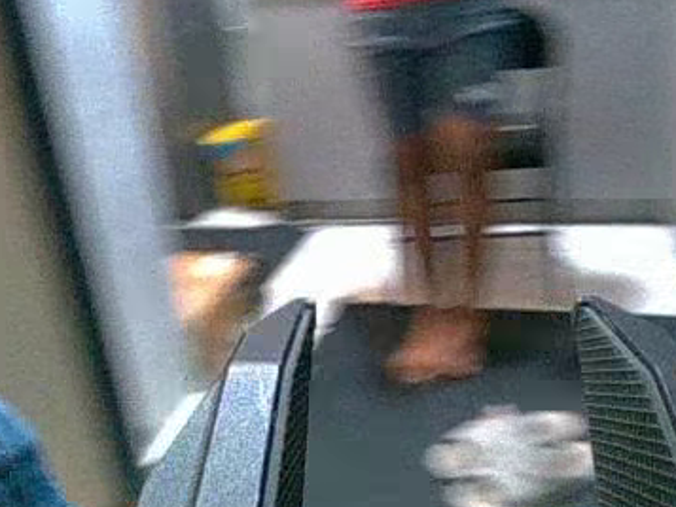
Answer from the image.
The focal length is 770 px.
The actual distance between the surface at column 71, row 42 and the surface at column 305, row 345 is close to 42.8 inches.
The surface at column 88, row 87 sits 43.8 inches from the camera.
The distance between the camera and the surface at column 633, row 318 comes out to 3.9 inches.
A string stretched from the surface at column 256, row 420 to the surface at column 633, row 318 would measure 2.0 inches.
